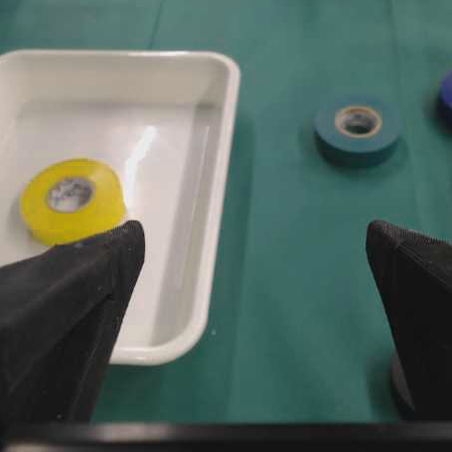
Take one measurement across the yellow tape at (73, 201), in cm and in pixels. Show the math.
True span ≈ 7.5 cm
Opposite edges: (23, 216), (119, 184)
Span in pixels = sqrt((119 - 23)^2 + (216 - 184)^2) = 101 px
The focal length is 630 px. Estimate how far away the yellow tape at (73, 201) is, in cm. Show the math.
Distance = focal length * true span / span in pixels = 630 * 7.5 / 101 = 46.8 cm
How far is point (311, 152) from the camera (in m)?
0.531
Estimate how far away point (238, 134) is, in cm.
54.8
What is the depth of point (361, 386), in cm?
39.8
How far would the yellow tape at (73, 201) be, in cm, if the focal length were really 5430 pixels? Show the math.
Distance = focal length * true span / span in pixels = 5430 * 7.5 / 101 = 403.2 cm
